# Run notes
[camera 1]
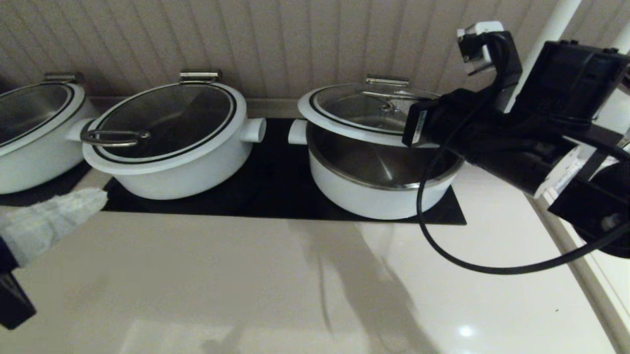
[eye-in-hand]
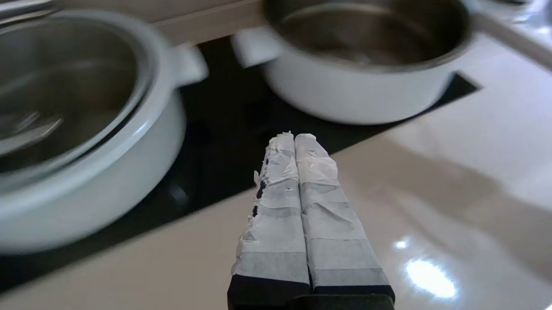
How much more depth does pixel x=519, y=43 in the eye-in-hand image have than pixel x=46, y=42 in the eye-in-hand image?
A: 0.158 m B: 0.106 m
A
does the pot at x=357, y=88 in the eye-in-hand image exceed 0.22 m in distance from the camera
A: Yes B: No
A
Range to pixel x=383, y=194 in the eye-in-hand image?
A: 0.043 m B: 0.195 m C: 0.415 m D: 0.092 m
C
